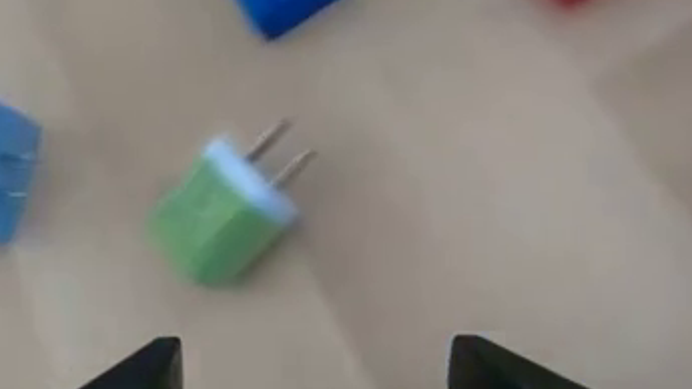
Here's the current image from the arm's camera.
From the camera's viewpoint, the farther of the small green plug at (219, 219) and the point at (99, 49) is the point at (99, 49).
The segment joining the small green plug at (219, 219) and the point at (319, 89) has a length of 0.059m.
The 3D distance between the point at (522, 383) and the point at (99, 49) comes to 0.202m.
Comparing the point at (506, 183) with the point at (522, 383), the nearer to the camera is the point at (522, 383).
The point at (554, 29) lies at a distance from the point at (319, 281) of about 0.099m.
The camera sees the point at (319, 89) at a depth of 0.211m.
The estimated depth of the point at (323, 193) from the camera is 0.201m.
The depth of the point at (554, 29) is 0.200m.
